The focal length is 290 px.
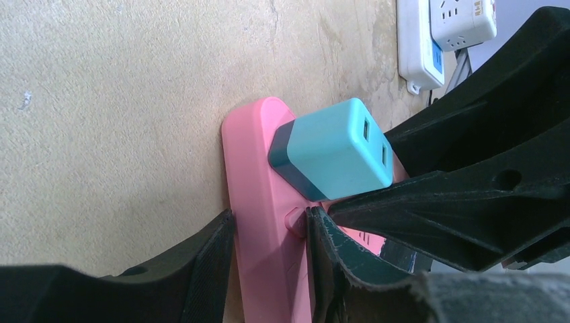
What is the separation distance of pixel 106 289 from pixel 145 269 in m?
0.037

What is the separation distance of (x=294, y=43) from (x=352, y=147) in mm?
128

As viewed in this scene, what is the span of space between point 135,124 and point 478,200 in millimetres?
152

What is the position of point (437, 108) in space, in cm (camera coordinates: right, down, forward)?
(7.3, -2.8, 14.2)

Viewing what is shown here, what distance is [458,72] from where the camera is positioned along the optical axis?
21.31 inches

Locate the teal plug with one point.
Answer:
[333, 148]

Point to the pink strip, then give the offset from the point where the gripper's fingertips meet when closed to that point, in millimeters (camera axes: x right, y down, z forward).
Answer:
(259, 202), offset (-6, -6, -11)

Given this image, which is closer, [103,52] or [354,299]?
[354,299]

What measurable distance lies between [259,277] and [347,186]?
0.194 feet

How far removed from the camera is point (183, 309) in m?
0.074

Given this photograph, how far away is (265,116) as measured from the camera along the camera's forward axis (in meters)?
0.141

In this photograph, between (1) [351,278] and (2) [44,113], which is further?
(2) [44,113]

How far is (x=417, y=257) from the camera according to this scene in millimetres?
334

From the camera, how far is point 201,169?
15.1cm

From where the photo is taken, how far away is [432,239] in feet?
0.482

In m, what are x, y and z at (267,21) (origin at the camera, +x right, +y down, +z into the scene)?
(-0.015, -0.094, 0.191)

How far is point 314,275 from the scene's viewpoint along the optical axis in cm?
12.3

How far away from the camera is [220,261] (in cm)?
11.2

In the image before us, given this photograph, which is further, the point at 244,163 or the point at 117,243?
the point at 244,163
